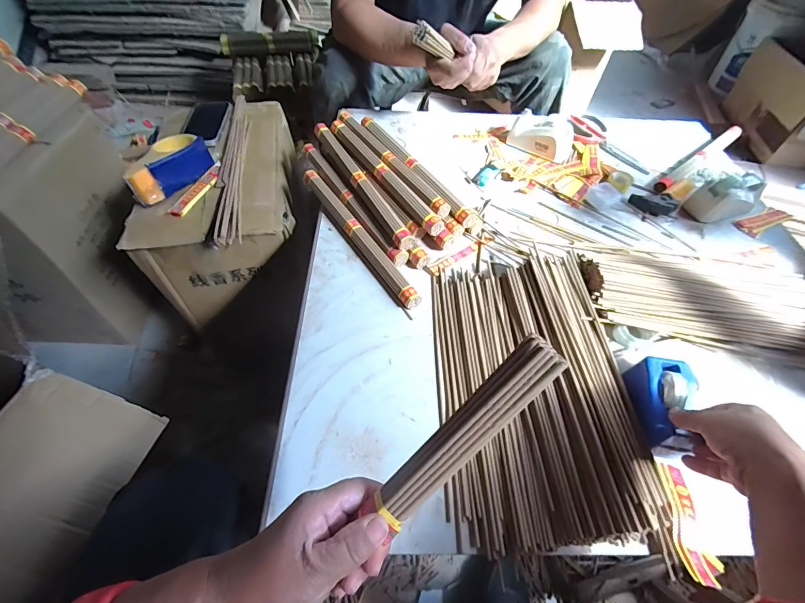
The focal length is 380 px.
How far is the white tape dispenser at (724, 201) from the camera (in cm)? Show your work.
Edge pixels: (687, 213), (766, 182)
Actual size ≈ 14.2 cm
Apparent size = √((766 - 687)² + (213 - 182)²) = 85 px
Depth = focal length × actual size / apparent size = 380 × 14.2 / 85 = 63.5 cm
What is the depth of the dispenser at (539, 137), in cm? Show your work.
Edge pixels: (510, 129), (572, 152)
Actual size ≈ 12.6 cm
Apparent size = √((572 - 510)² + (152 - 129)²) = 66 px
Depth = focal length × actual size / apparent size = 380 × 12.6 / 66 = 72.5 cm
